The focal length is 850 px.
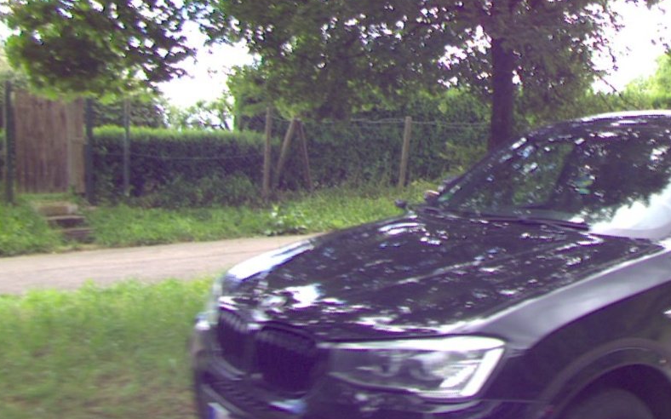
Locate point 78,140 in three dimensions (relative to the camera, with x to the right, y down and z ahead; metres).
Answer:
(-3.89, -1.04, 13.34)

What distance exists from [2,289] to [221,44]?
10.8 feet

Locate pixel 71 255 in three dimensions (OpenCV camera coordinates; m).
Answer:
(-3.46, 0.56, 11.70)

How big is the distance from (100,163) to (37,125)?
1151 millimetres

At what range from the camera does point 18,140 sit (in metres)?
12.9

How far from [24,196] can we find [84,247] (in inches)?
60.5

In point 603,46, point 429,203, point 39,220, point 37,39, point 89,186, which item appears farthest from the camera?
point 89,186

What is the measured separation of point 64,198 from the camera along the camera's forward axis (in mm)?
13639

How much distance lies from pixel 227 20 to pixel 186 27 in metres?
0.50

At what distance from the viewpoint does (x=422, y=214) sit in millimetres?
4322

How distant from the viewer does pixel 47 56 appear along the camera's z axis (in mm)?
7403

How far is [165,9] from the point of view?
8.17 metres

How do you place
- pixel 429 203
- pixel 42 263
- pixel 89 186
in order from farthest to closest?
1. pixel 89 186
2. pixel 42 263
3. pixel 429 203

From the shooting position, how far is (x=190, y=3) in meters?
7.65

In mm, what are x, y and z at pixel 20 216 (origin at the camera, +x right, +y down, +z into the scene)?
(-4455, 62, 12647)

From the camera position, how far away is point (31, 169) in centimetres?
1304

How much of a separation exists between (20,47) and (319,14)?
2.85 m

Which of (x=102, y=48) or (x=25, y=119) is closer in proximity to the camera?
(x=102, y=48)

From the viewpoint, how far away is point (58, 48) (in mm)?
7507

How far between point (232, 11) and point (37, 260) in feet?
16.6

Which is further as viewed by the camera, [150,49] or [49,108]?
[49,108]

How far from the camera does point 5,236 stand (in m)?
12.0

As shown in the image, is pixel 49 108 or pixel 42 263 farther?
pixel 49 108
